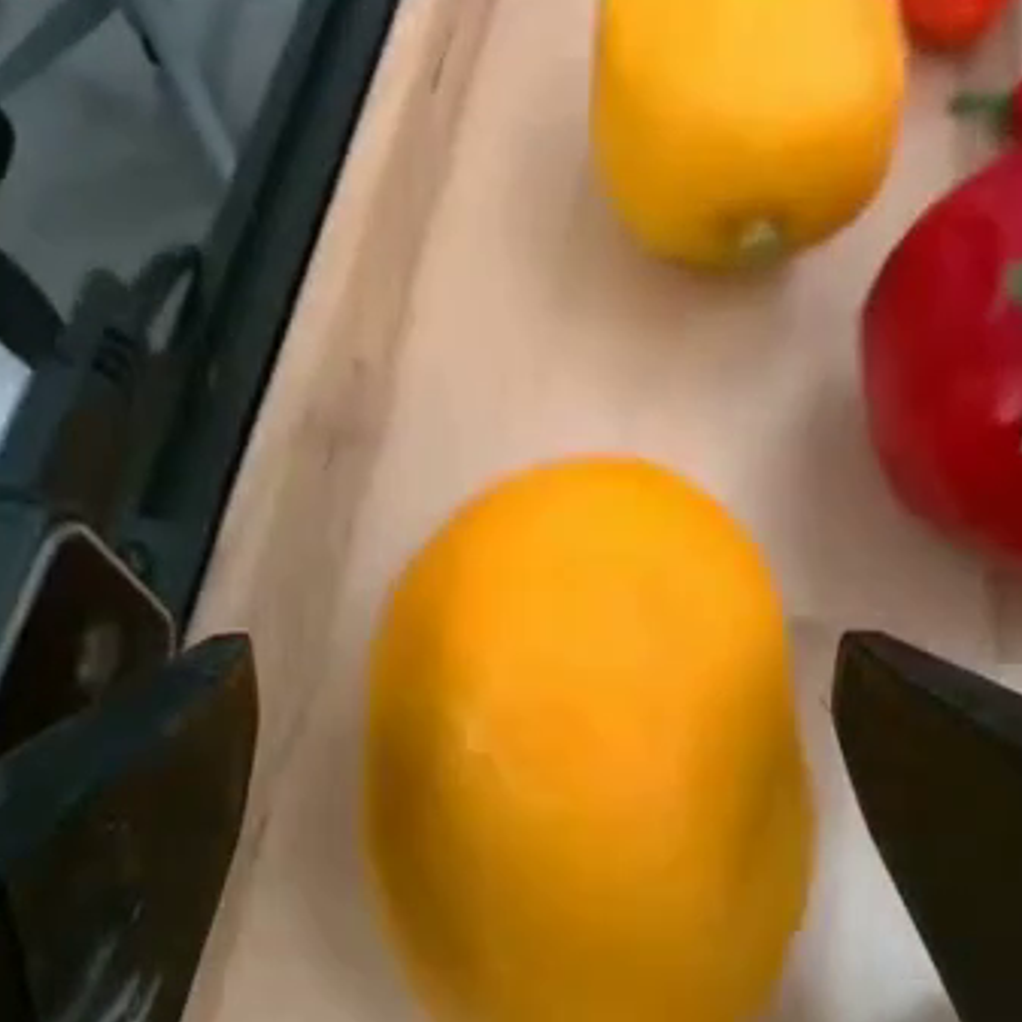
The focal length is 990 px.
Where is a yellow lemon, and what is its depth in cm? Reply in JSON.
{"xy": [586, 811], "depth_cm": 10.4}
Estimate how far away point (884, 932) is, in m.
0.147
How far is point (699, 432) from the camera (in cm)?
18.1
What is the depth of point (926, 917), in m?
0.089
